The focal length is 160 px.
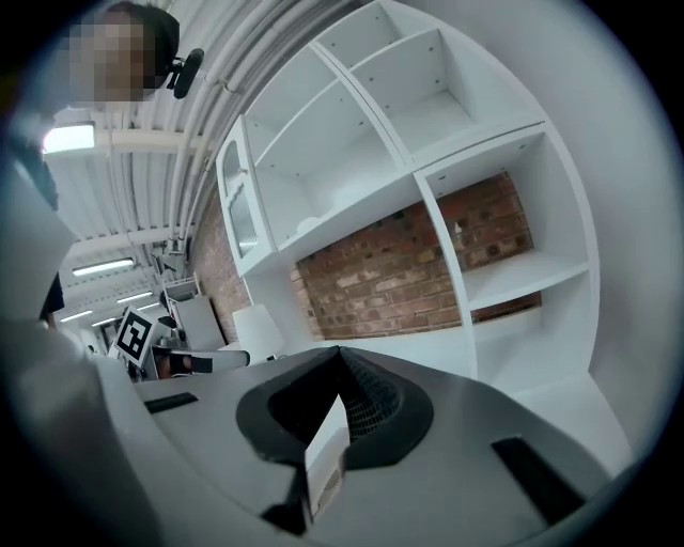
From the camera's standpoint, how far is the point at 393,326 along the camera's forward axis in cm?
65.6

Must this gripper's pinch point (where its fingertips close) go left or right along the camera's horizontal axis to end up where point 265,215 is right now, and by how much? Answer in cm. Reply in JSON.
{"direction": "left", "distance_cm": 23.5}

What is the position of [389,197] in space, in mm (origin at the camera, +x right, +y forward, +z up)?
(112, 348, 170)

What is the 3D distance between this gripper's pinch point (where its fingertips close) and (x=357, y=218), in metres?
0.391

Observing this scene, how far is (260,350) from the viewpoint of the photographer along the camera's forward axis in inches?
18.08

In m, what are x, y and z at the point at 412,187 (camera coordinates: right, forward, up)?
(0.160, 0.328, 0.188)

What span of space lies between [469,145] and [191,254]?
4.107 metres

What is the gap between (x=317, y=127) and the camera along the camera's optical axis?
1.349 ft

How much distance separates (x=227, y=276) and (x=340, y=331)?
1481 millimetres

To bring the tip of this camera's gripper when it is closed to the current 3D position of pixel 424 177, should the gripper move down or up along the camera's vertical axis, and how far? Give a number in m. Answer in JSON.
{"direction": "up", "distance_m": 0.216}

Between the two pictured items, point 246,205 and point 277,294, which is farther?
point 277,294

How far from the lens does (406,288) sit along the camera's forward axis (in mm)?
601

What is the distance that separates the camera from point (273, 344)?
48.9 centimetres

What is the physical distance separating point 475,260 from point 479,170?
1.005ft

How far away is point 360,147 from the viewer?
1.681 ft

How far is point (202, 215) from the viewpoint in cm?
183.0

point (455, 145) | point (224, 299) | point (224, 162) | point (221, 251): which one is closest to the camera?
point (455, 145)

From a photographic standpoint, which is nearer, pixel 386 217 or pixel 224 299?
pixel 386 217

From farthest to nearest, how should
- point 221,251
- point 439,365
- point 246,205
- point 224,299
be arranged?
point 224,299 > point 221,251 > point 246,205 > point 439,365

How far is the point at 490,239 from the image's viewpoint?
1.362 ft

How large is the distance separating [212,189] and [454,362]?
2.456 meters

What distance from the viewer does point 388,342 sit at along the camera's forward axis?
596 mm

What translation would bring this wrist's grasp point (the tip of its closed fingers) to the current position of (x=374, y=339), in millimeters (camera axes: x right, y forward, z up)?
(146, 530, -232)

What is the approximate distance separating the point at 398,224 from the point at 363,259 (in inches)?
7.71

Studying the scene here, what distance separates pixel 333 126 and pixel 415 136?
0.268 metres

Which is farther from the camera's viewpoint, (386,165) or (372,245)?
(372,245)

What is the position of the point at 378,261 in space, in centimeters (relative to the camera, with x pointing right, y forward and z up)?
(15.1, 64.0, 3.8)
